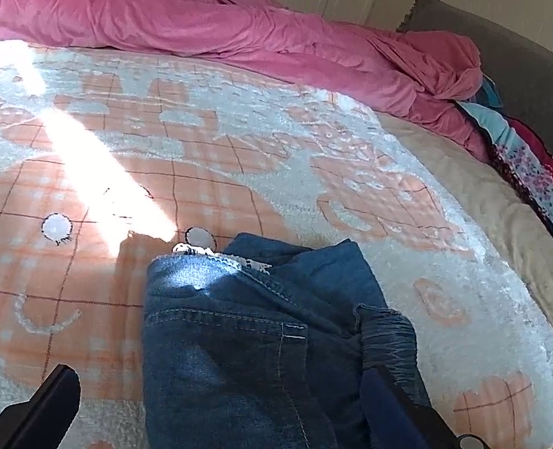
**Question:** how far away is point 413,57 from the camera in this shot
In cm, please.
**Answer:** Point 413,57 sits about 103.9 centimeters away.

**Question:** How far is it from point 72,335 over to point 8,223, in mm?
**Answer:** Roughly 119 millimeters.

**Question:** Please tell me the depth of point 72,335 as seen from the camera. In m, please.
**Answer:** Around 0.177 meters.

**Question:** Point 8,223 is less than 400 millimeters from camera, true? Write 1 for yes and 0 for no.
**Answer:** 1

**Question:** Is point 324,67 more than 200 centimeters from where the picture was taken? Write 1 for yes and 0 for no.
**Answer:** 0

